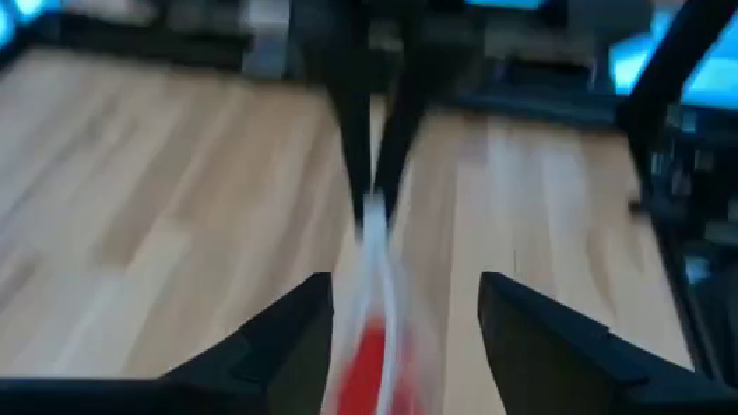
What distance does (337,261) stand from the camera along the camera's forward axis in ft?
1.243

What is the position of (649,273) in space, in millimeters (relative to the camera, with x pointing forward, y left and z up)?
(395, -241, -57)

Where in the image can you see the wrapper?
(375,295)

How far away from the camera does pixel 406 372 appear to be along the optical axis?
1.058 feet

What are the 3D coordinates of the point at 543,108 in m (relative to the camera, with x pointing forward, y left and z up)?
(0.508, -0.192, 0.110)

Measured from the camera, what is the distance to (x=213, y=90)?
515 mm

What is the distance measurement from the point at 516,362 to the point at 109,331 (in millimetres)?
332

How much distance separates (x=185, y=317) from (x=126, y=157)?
19.8 centimetres

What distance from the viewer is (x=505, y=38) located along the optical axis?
161 mm

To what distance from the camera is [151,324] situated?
1.082 ft

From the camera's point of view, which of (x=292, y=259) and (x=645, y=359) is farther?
(x=292, y=259)

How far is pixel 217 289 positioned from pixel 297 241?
78 mm

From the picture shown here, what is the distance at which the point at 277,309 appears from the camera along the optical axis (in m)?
0.082

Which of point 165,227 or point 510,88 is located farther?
point 510,88

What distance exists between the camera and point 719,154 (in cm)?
50.0

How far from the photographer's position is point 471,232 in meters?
0.410

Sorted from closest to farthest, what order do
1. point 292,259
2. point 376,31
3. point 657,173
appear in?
1. point 376,31
2. point 292,259
3. point 657,173

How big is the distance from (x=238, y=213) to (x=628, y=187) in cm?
38.3
